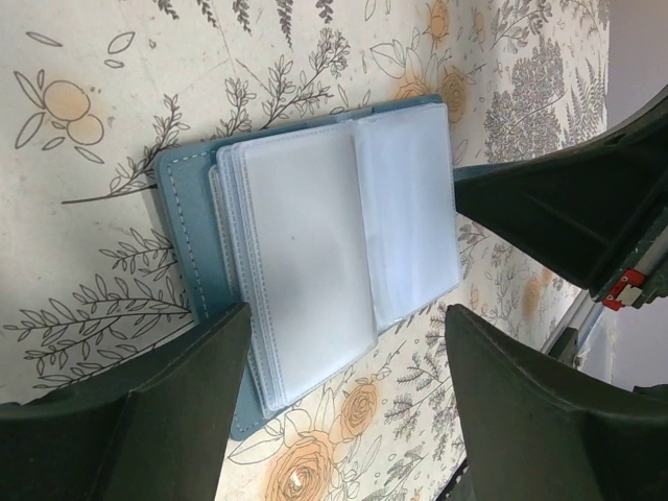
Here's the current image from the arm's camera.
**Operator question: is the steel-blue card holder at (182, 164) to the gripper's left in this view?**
yep

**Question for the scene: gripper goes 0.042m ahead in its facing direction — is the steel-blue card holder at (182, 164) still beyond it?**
nope

